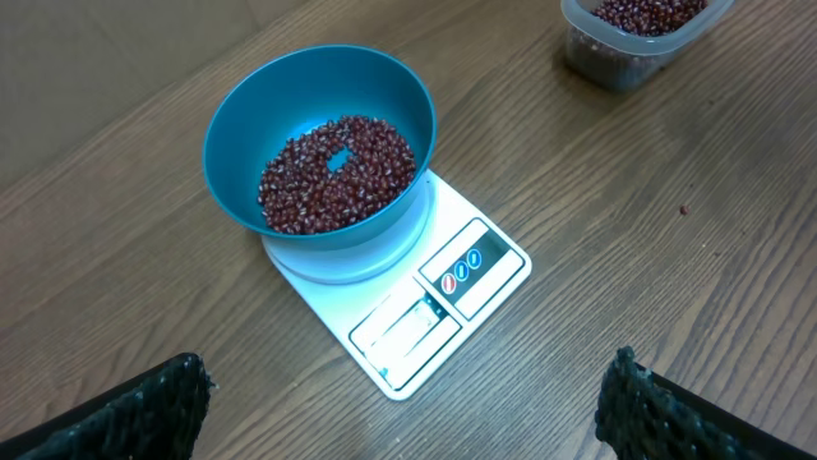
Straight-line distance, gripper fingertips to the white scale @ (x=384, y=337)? roughly 21.8 cm
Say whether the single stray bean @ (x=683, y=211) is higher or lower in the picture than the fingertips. higher
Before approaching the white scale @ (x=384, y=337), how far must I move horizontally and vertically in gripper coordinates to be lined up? 1.9 cm to the left, 13.4 cm down
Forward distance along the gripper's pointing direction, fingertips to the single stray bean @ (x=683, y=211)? roughly 25.3 cm
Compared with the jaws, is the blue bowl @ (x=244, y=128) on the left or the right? left
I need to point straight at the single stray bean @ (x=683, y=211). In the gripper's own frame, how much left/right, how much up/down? 23.3 cm to the right, 6.7 cm down
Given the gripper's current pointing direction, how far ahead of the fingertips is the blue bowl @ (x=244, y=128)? roughly 26.1 cm
